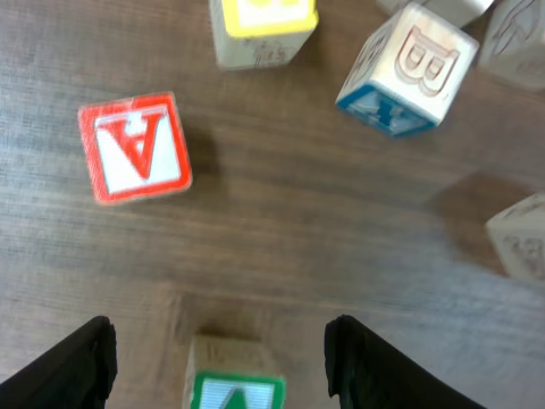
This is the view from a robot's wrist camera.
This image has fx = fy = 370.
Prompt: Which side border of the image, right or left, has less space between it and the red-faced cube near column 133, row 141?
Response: Left.

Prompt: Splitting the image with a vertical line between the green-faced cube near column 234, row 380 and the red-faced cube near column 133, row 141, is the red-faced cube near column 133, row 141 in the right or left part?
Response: Left.

